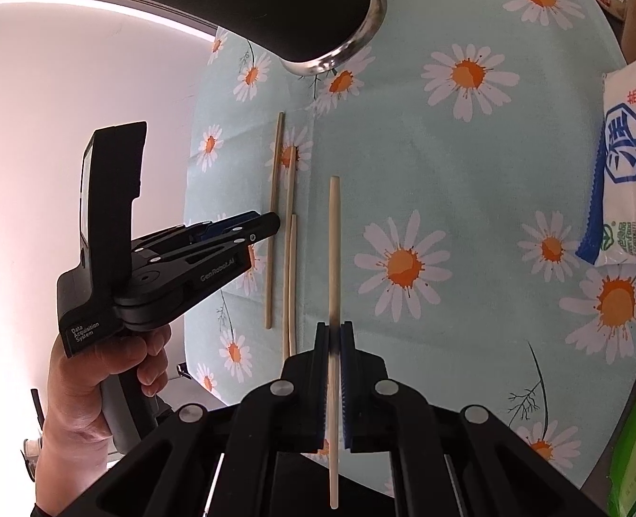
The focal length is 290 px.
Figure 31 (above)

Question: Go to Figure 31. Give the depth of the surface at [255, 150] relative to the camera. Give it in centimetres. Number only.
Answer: 26.3

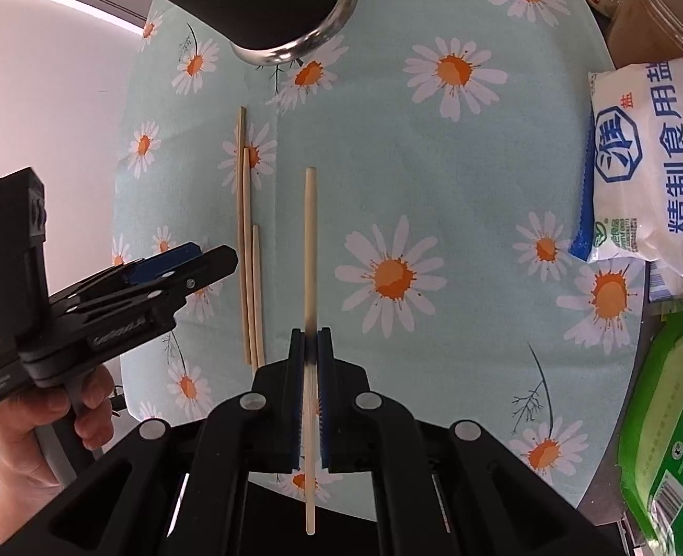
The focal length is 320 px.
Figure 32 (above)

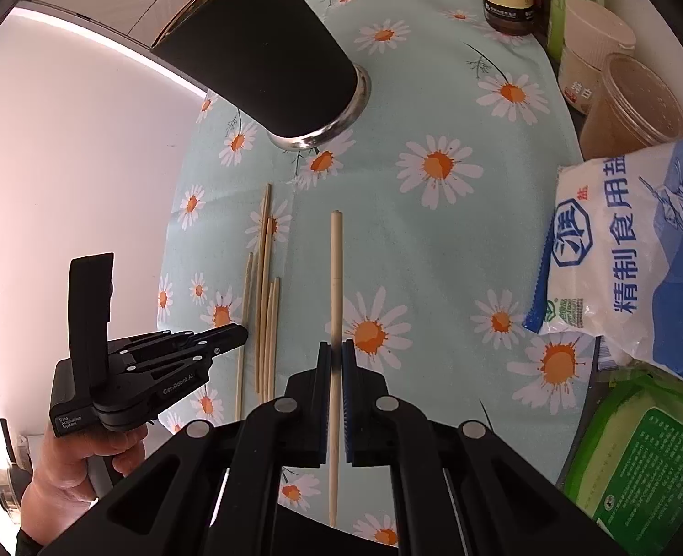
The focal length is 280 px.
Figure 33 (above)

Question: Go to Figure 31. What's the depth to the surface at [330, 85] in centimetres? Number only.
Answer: 20.5

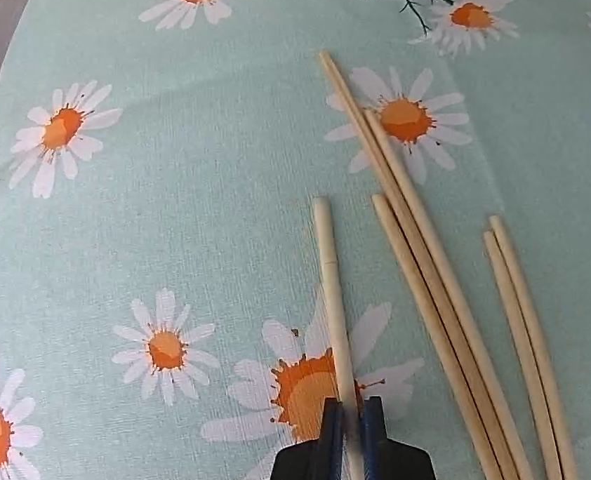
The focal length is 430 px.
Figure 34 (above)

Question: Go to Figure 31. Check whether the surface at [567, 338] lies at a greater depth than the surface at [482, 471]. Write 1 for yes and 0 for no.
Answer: 1

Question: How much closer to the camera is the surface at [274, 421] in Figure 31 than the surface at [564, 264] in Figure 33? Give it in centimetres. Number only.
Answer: 5.3

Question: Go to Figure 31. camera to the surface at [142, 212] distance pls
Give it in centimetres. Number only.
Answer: 125.4

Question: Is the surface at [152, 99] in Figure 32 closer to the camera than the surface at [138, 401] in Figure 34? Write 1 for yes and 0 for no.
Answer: 0

